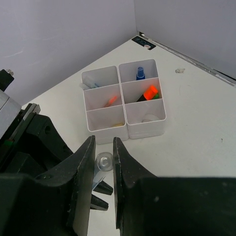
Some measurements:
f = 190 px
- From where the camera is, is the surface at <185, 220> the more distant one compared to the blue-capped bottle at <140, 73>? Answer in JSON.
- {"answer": false}
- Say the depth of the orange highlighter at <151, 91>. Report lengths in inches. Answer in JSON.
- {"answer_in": 18.4}
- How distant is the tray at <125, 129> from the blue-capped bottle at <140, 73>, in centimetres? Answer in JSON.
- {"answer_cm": 14.1}
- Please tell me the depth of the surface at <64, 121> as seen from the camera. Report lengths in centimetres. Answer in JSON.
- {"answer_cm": 55.9}
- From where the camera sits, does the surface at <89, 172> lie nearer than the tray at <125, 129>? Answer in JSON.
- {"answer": true}
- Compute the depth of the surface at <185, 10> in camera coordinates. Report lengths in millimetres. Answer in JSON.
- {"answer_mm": 594}
